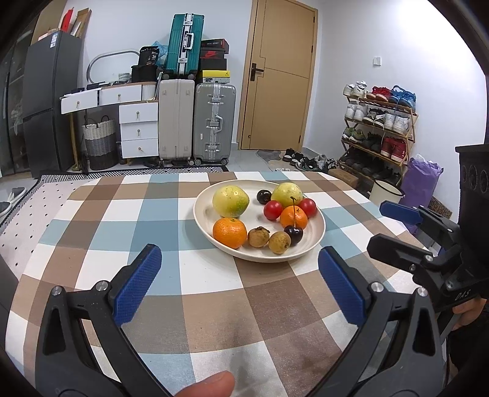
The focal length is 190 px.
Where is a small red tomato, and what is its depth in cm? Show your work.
Position in the image: (272, 210)
Edges: (265, 217), (279, 203)
Apparent span = √((279 − 265)² + (217 − 203)²) = 20 px
Actual span ≈ 3.0 cm
Depth = focal length × actual span ÷ apparent span = 190 × 3.0 ÷ 20 = 28.5 cm
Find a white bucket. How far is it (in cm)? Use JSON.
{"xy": [382, 192], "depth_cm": 94.7}
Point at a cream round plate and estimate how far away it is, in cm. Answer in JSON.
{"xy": [206, 216], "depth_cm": 27.7}
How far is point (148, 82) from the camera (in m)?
1.203
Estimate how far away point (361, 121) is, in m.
1.231
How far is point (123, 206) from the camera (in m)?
0.280
